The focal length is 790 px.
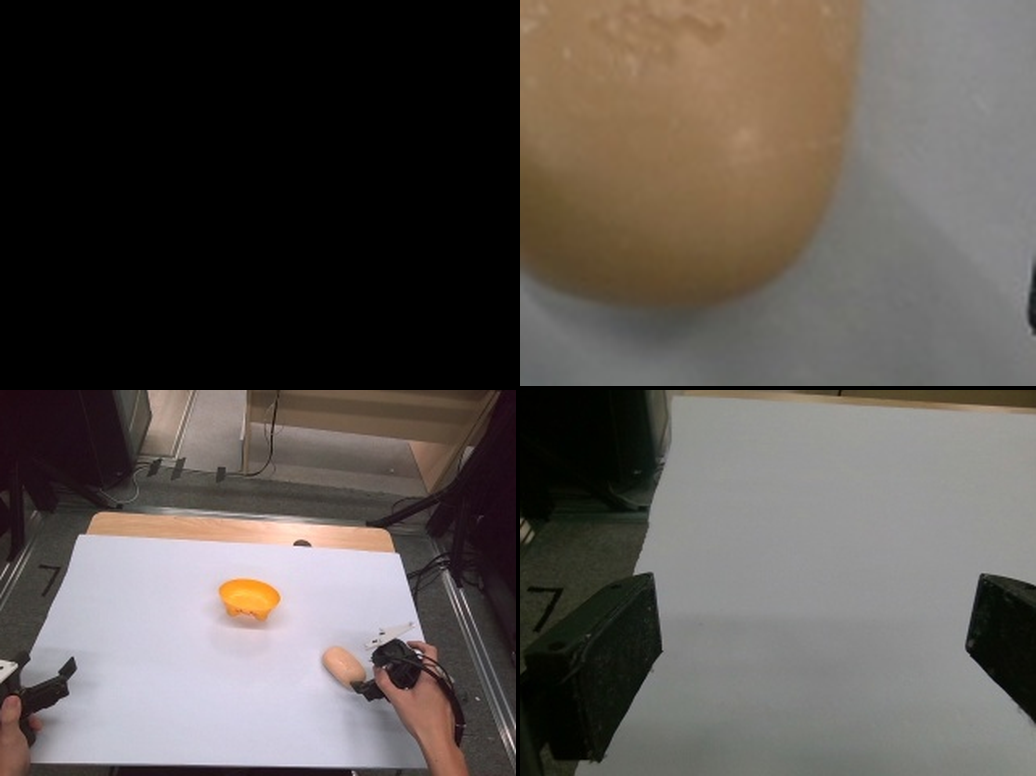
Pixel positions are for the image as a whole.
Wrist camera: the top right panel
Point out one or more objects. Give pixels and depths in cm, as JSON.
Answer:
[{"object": "peach oval bar", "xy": [659, 15], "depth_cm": 9.9}]

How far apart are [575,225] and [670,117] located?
0.74 inches

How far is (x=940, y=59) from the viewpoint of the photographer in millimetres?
130

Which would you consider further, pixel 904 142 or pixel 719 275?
pixel 904 142

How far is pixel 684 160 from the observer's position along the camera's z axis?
100 millimetres

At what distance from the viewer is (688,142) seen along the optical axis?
0.326ft

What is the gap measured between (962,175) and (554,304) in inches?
2.68

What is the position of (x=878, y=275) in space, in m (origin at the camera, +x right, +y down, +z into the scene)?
(0.015, 0.013, 0.128)

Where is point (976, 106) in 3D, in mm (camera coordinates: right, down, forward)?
(31, -14, 131)

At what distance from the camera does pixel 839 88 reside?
0.107 m

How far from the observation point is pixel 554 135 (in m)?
0.098

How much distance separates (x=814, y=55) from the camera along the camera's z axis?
0.104m

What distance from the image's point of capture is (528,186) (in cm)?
10.0

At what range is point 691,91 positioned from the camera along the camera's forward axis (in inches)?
3.90

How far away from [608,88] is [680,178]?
0.015 m

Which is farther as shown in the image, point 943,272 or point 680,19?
point 943,272
